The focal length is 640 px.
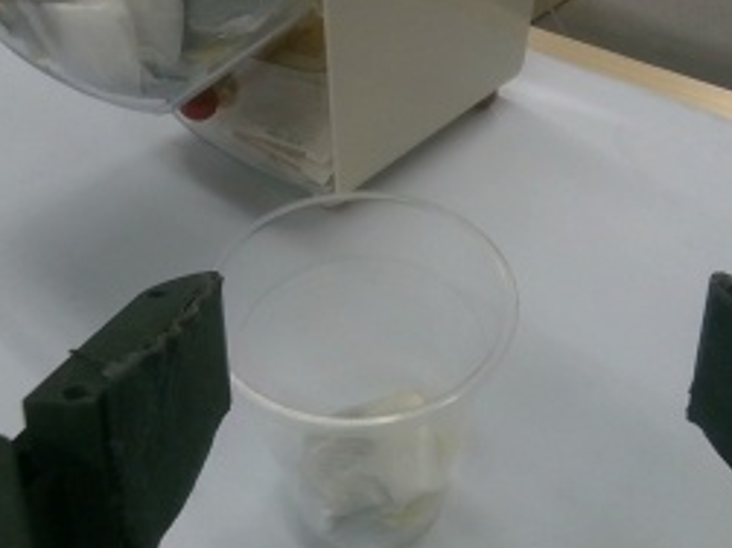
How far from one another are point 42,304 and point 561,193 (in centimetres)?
24.2

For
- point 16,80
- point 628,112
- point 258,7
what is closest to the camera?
point 258,7

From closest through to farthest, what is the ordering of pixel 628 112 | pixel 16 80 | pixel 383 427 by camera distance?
pixel 383 427 → pixel 628 112 → pixel 16 80

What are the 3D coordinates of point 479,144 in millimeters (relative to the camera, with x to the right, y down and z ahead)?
(62, -71, 342)

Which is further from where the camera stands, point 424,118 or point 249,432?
point 424,118

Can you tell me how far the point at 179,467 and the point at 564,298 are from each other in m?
0.21

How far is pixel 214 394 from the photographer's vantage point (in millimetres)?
89

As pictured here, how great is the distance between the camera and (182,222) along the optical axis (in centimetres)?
30.3

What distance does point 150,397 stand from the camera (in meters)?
0.07

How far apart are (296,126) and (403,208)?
115 mm

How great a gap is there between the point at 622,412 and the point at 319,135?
0.520 ft

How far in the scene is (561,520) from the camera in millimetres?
199

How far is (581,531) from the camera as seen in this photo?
19.6 centimetres

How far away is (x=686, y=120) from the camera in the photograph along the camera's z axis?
1.174ft

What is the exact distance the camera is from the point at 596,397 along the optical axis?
230 mm

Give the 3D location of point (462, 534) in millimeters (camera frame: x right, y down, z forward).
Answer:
(30, 81, 198)

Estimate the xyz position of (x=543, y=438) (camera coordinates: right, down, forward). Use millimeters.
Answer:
(62, 58, 219)

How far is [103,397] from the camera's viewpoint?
0.214ft

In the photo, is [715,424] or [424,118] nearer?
[715,424]

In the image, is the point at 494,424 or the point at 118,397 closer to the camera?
the point at 118,397

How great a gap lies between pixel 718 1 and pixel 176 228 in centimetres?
240.6

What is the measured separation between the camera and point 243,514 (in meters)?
0.20

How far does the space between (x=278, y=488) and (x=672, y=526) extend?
12.7cm
